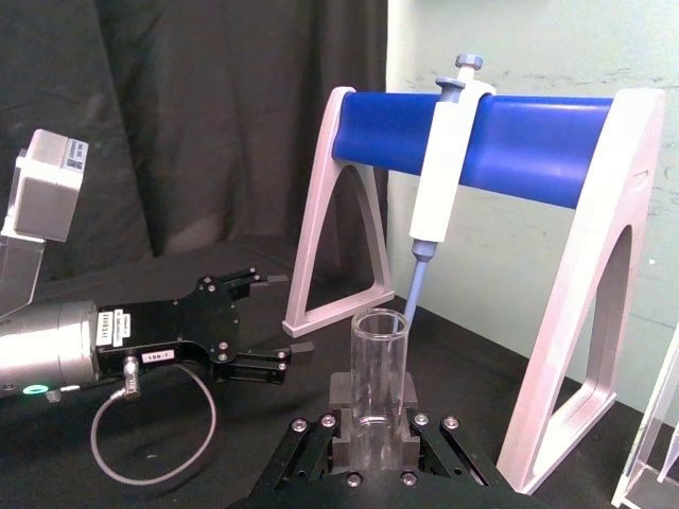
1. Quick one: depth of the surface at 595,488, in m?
I'd estimate 0.310 m.
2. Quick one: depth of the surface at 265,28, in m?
I'd estimate 0.688 m.
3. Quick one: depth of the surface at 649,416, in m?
I'd estimate 0.263 m.
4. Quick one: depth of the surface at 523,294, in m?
I'd estimate 0.762 m.
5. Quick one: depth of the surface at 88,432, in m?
I'd estimate 0.357 m.
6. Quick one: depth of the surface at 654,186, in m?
I'd estimate 0.567 m.
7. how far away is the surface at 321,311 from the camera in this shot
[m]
Looks like 0.528 m.
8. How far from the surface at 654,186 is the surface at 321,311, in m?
That's roughly 0.484 m.
